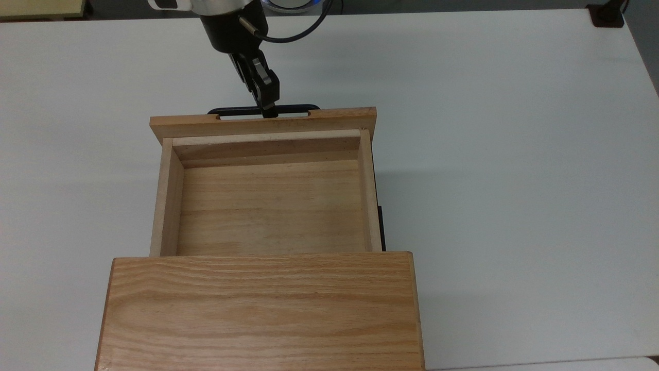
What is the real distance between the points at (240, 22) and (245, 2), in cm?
3.1
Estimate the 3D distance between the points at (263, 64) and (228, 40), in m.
0.053
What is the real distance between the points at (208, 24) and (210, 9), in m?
0.031
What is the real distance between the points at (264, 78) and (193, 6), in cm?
11.3
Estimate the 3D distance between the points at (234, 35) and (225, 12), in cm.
3.3
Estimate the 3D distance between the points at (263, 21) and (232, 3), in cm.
5.9
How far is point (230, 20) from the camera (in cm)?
52.5
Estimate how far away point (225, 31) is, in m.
0.532
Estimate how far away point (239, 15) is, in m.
0.542
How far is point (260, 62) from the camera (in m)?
0.574
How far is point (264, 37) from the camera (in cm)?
56.4
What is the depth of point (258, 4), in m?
0.543
